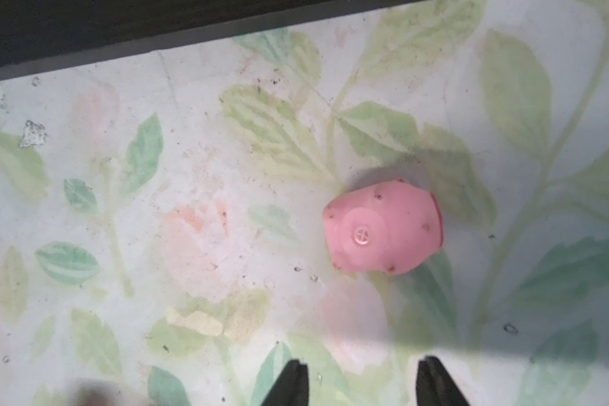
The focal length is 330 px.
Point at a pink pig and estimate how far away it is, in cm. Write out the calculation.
Location: (383, 222)
Edges: (328, 246), (440, 214)
Size in pixels = sqrt((440 - 328)^2 + (246 - 214)^2) = 116 px
True size ≈ 4.1 cm
Depth = focal length * true size / size in pixels = 330 * 4.1 / 116 = 11.7 cm
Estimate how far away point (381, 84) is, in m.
0.138
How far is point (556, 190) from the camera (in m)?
0.129
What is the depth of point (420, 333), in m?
0.138
